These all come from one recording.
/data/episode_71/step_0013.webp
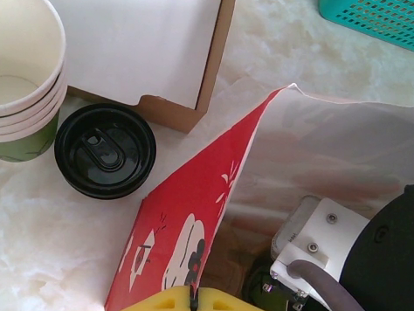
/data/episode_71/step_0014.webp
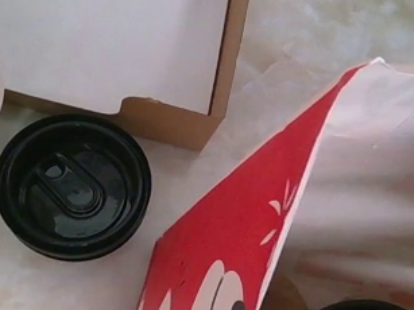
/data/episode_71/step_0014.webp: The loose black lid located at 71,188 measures 9 cm across.
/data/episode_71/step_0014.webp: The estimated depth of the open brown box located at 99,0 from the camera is 37 cm.
